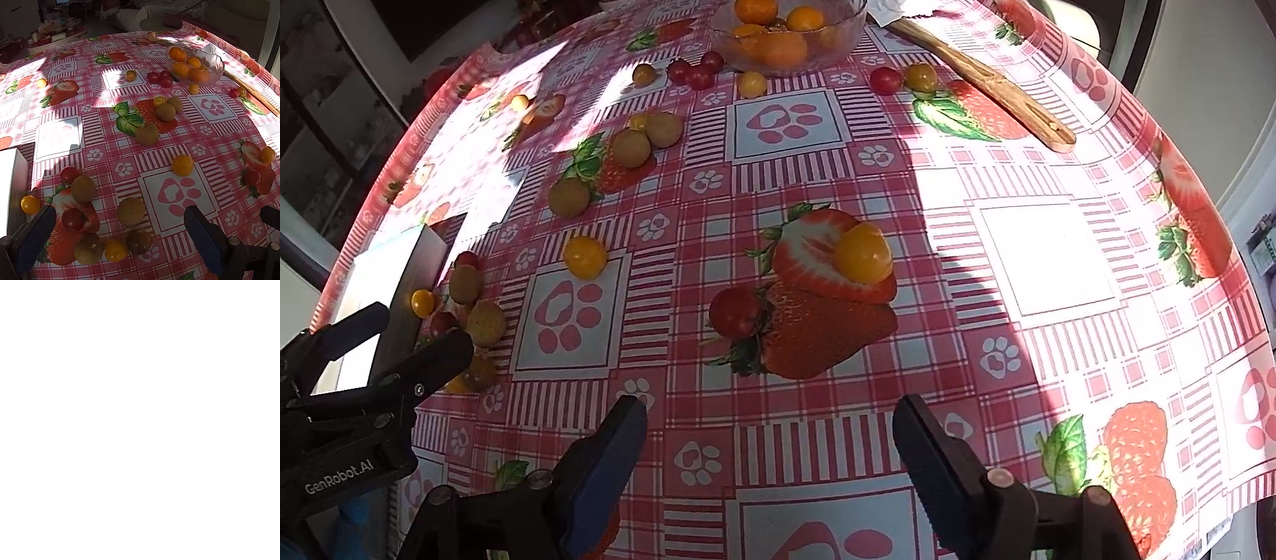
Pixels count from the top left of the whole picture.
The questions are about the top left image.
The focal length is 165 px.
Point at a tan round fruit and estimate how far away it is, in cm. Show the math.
Pixel: (131, 210)
Edges: (118, 218), (145, 205)
Size in pixels = sqrt((145 - 118)^2 + (218 - 205)^2) = 30 px
Real size ≈ 2.6 cm
Depth = focal length * real size / size in pixels = 165 * 2.6 / 30 = 14.3 cm
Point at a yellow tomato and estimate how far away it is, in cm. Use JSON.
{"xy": [115, 250], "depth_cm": 12.0}
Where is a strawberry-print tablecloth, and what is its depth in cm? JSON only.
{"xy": [171, 164], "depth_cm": 18.1}
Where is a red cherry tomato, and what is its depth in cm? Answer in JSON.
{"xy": [73, 219], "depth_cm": 13.7}
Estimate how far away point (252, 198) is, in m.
0.145
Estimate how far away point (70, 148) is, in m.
0.203
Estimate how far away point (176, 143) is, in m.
0.196
